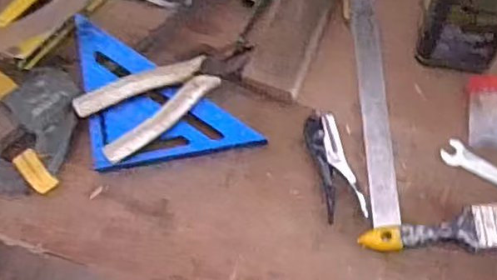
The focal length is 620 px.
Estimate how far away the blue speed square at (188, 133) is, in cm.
66.9
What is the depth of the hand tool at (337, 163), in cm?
66.1
